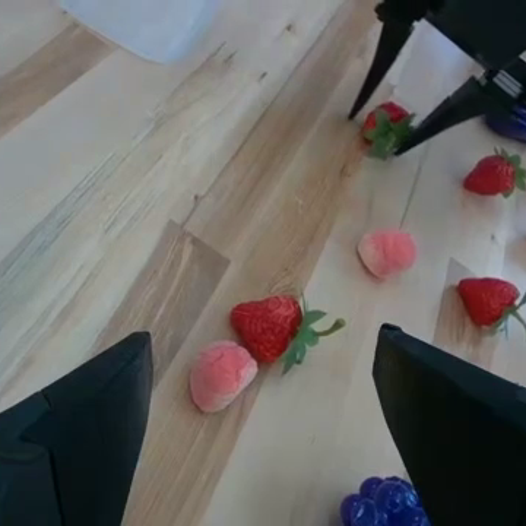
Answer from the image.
Relative to the gripper, the strawberry at pixel (x=271, y=325) is on the right.
Along where the gripper points, the separation between its tips and the strawberry at pixel (x=271, y=325) is 4.1 inches.
